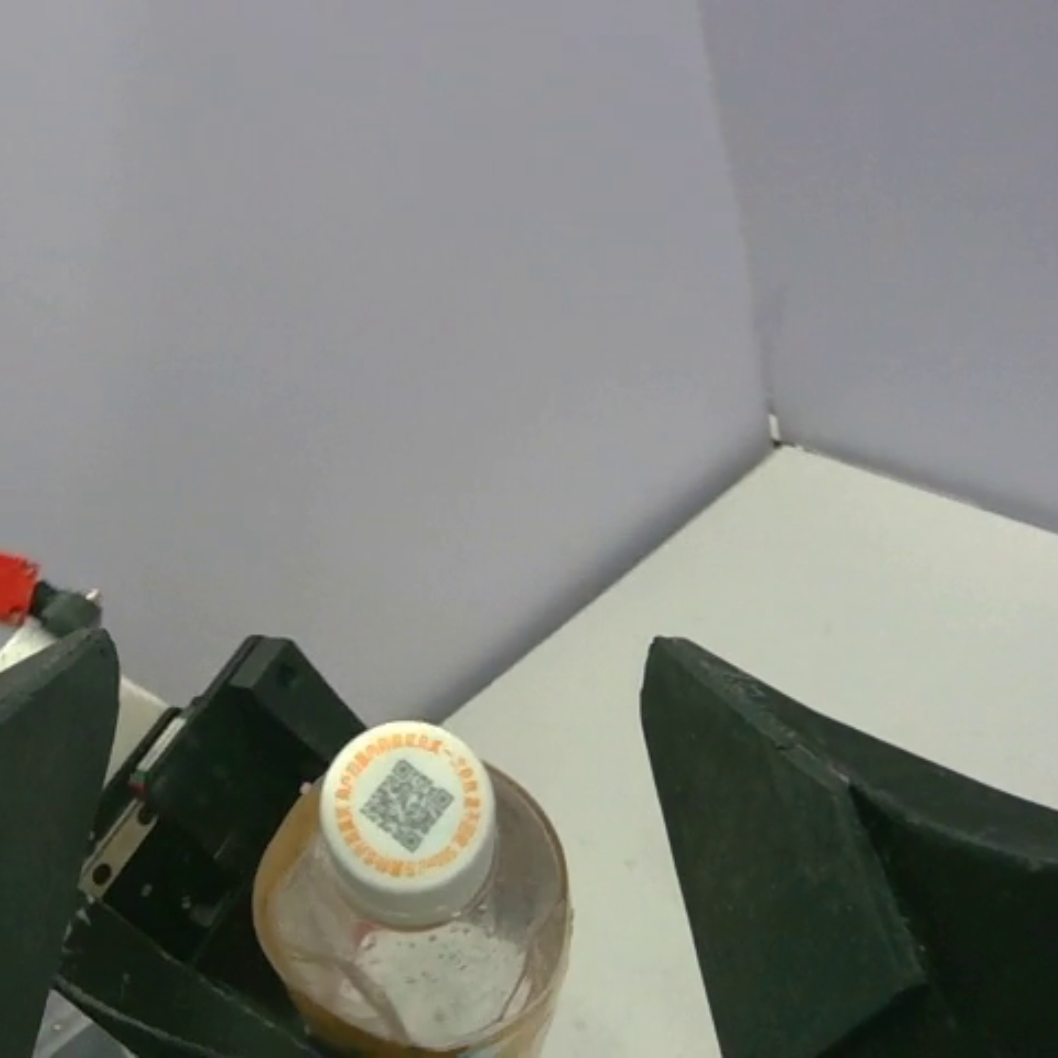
Question: Looking at the small white round cap, how wide is it? Measure in centimeters. Round it.
Answer: 3cm

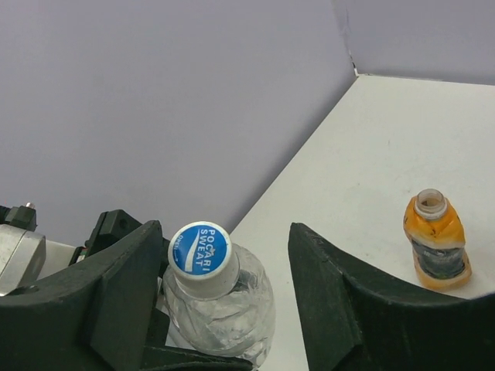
Question: Looking at the white cap at (203, 258), how wide is it? Measure in centimeters. Round it.
Answer: 3cm

